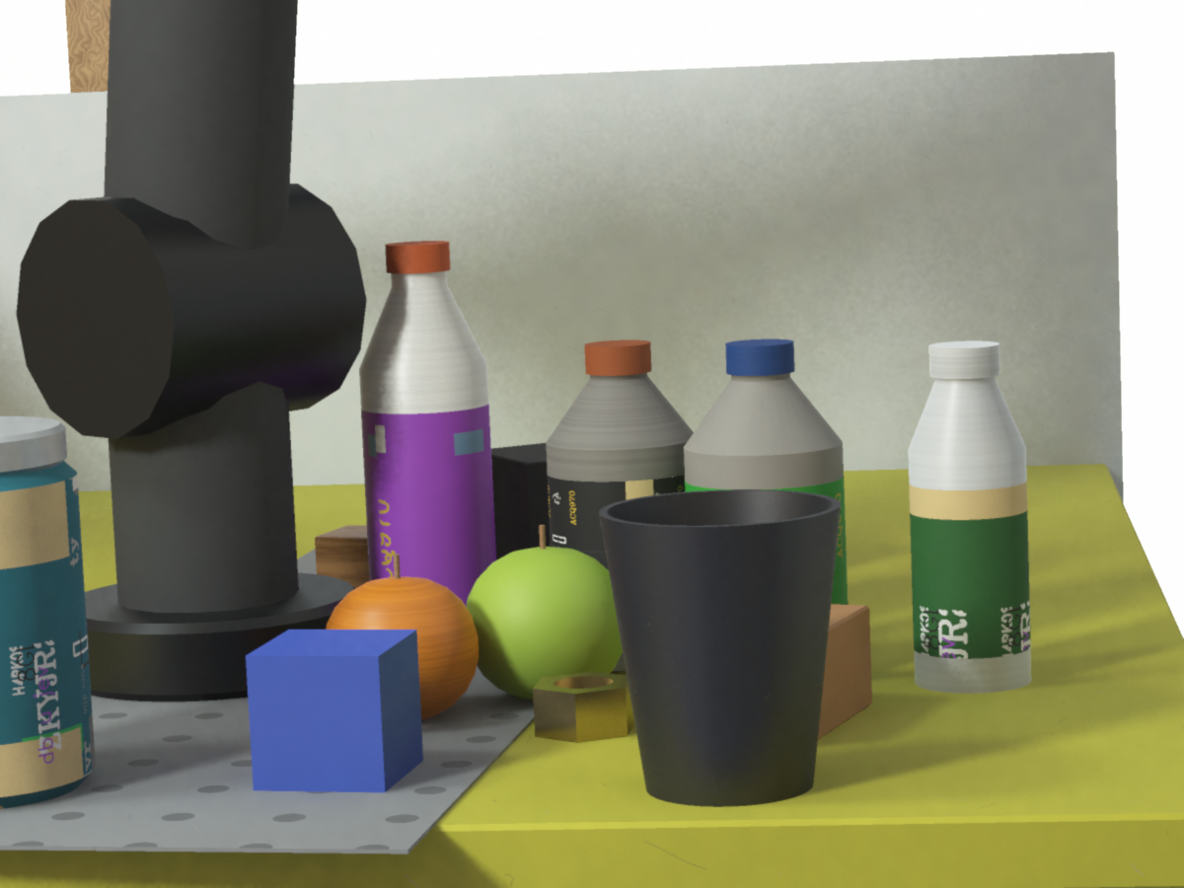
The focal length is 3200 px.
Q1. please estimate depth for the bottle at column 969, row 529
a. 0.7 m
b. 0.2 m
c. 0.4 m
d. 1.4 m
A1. d.

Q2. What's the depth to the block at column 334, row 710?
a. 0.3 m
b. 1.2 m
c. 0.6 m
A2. b.

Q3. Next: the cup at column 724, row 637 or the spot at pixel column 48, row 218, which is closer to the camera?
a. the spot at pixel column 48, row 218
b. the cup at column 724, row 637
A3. b.

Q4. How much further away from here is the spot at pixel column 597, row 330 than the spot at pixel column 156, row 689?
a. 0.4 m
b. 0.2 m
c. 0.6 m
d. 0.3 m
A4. c.

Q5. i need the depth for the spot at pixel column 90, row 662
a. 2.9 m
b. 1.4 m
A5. b.

